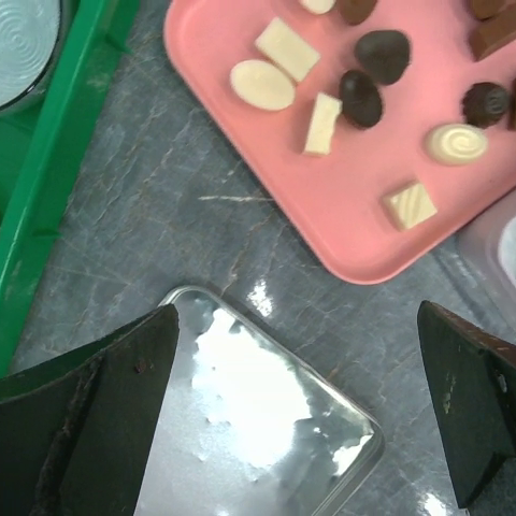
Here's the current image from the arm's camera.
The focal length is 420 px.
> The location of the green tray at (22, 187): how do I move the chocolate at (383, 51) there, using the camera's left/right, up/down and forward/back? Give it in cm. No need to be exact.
19 cm left, 9 cm down, 3 cm back
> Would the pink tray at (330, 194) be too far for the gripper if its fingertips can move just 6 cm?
yes
